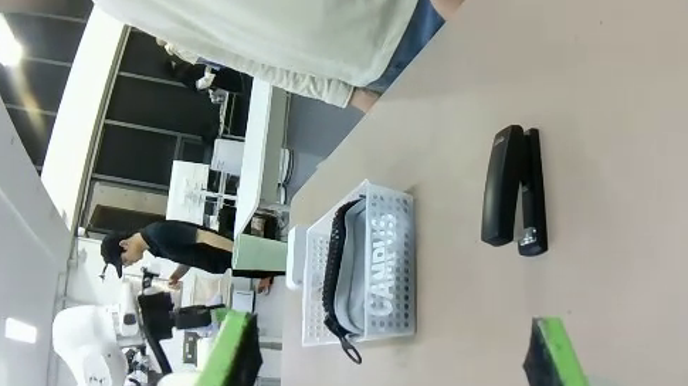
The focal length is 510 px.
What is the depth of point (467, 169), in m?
0.592
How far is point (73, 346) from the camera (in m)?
0.795
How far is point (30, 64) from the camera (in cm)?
551.8
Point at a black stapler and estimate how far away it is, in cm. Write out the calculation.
Position in the image: (514, 166)
Edge pixels: (514, 125), (514, 239)
Size in pixels = 239 - 125 = 114 px
Real size ≈ 11.0 cm
Depth = focal length * real size / size in pixels = 510 * 11.0 / 114 = 49.2 cm
